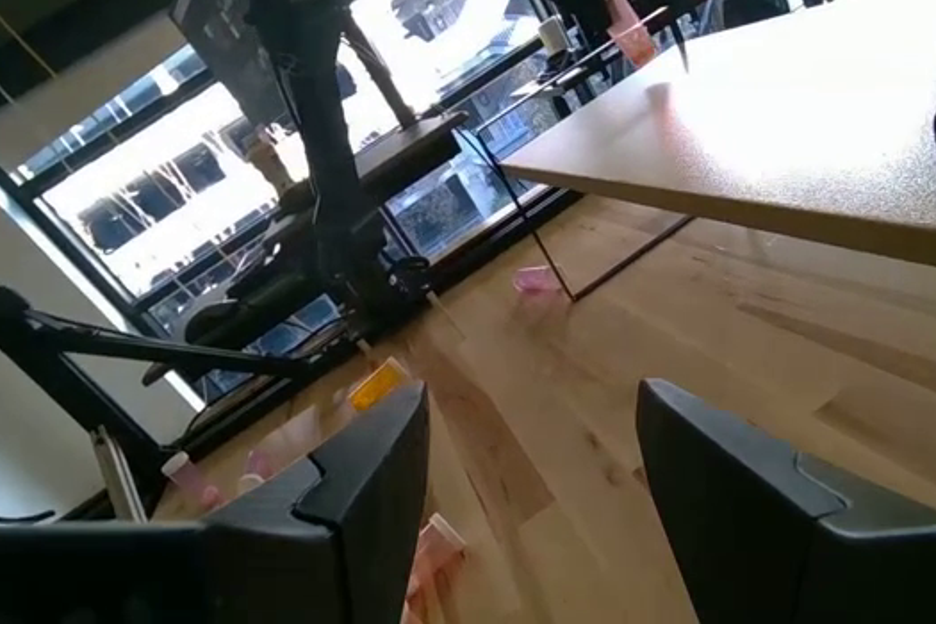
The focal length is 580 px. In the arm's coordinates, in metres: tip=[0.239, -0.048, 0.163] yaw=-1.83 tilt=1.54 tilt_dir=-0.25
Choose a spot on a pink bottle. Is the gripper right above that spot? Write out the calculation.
Pink bottle: at (628, 32)
Going straight down, the gripper lands: below the image
Error right in the image ≈ 0.128 m
Error up in the image ≈ 0.406 m
Image right, in the arm's axes = (cos(yaw), sin(yaw)) = (cos(-1.83), sin(-1.83)) = (-0.256, -0.967)
Image up, in the arm's axes = (-sin(yaw), cos(yaw)) = (0.967, -0.256)
Move = error right × image right + error up × image up = 0.128 × (-0.256, -0.967) + 0.406 × (0.967, -0.256) = (0.360, -0.228) m
Goal = tip + move = (0.239, -0.048) + (0.360, -0.228) = (0.599, -0.276) m
Distance to move = √(0.360² + (-0.228)²) = 0.426 m
Lined up (within 0.02 m)? 0.426 ≥ 0.02, so no
